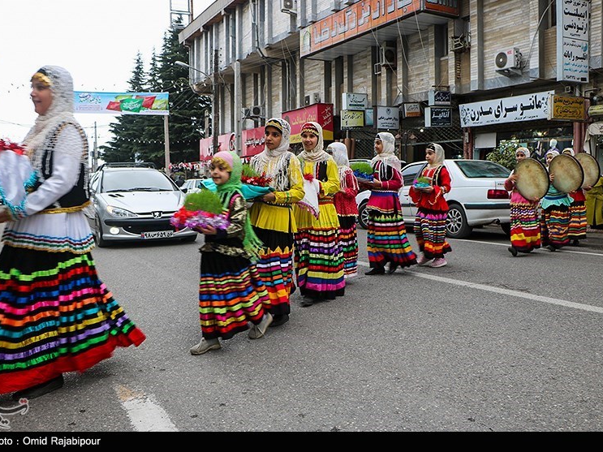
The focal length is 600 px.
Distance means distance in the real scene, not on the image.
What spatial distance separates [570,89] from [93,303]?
1561 cm

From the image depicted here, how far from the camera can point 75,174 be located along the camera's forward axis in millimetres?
3776

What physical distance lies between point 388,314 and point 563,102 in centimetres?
1185

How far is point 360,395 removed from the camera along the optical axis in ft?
12.1

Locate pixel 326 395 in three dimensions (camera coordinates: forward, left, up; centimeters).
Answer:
(368, -15, -104)

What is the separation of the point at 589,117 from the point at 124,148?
51.0 meters

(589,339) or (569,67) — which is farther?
(569,67)

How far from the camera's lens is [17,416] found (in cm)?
344

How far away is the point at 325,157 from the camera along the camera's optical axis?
6469 mm

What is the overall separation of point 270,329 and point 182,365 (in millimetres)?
1153

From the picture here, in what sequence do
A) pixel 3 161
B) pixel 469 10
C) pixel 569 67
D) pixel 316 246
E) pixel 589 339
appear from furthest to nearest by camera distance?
pixel 469 10
pixel 569 67
pixel 316 246
pixel 589 339
pixel 3 161

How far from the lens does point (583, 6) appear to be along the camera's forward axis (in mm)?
15284

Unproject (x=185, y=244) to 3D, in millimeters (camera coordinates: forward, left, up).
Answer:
(11861, 2299, -370)

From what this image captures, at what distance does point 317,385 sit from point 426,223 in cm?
519

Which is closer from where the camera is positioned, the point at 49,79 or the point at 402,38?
the point at 49,79

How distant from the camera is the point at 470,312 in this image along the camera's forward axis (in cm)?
577

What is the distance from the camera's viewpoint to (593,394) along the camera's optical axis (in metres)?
3.63

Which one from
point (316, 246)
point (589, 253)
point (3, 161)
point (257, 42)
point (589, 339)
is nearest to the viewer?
point (3, 161)

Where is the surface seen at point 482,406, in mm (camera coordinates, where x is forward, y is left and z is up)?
(3478, -1052, -1047)

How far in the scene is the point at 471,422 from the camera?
3.26m

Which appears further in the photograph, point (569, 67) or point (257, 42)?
point (257, 42)

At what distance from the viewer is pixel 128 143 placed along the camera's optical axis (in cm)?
6061

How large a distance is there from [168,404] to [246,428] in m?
0.63
